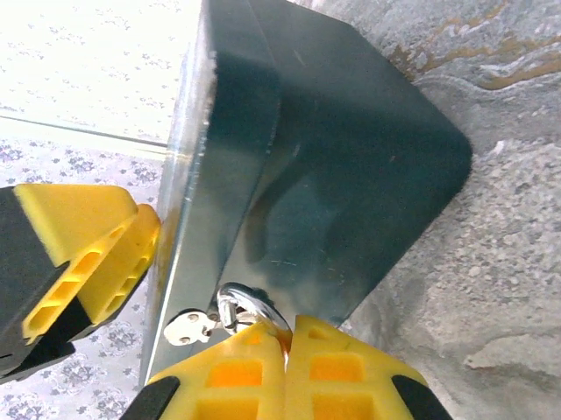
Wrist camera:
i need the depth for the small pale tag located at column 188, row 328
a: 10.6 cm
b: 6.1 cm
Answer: a: 10.6 cm
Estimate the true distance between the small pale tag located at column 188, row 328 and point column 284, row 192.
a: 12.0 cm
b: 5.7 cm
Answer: b: 5.7 cm
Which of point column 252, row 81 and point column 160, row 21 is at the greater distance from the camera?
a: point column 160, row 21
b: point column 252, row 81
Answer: a: point column 160, row 21
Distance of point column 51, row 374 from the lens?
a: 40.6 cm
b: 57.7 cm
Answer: b: 57.7 cm
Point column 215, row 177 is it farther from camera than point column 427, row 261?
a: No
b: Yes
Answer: a: No
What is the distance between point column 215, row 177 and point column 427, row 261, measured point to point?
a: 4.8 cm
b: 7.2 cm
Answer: b: 7.2 cm
